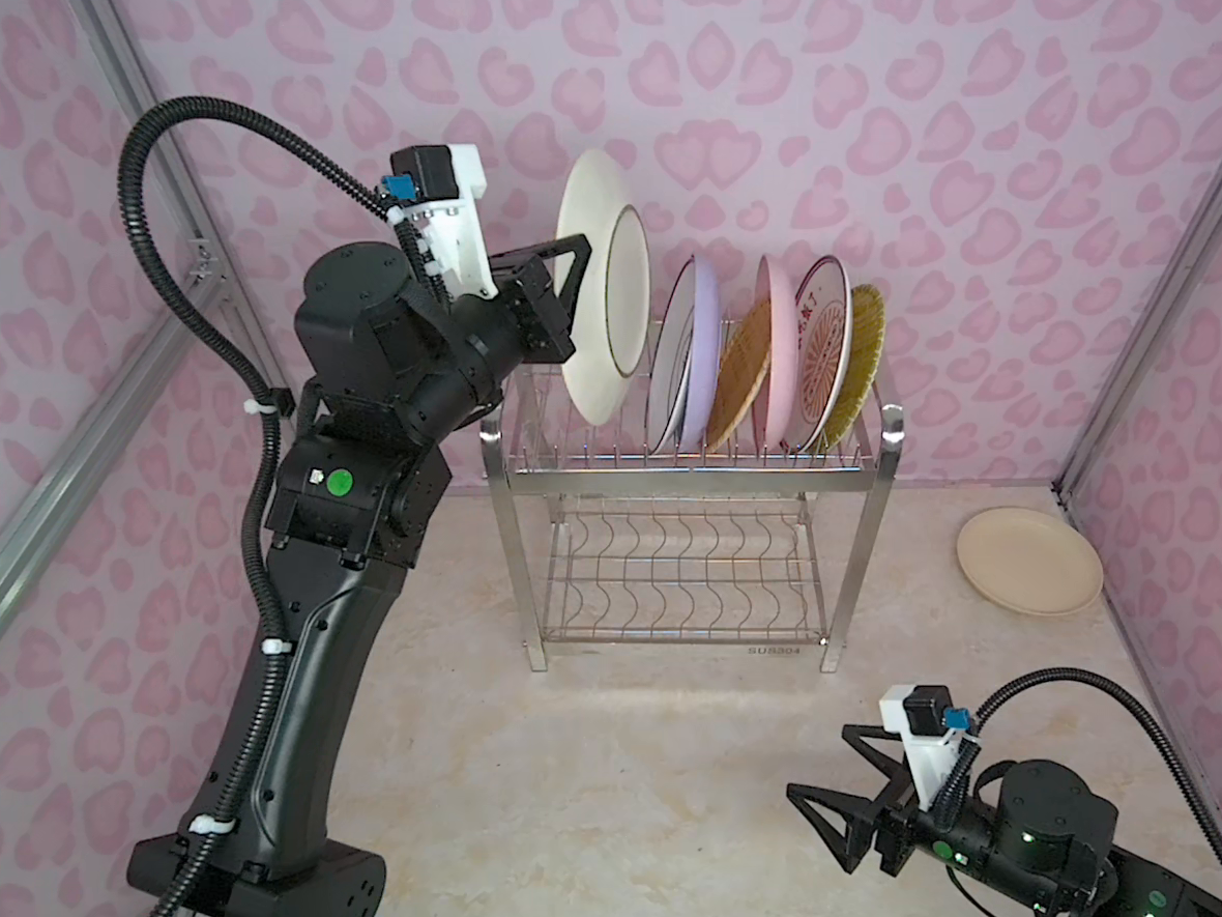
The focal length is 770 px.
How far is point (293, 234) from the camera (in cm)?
94.3
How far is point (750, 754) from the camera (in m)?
0.95
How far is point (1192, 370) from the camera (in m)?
0.99
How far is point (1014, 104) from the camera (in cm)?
84.5
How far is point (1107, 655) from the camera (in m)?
1.04
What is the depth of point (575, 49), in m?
0.81
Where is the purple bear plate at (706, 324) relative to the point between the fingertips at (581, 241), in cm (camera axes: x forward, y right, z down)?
13.2, 10.0, 2.1
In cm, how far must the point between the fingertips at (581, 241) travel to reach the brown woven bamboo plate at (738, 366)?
33.1
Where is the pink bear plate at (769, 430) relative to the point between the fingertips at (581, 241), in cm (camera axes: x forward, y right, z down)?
17.7, 16.3, 10.9
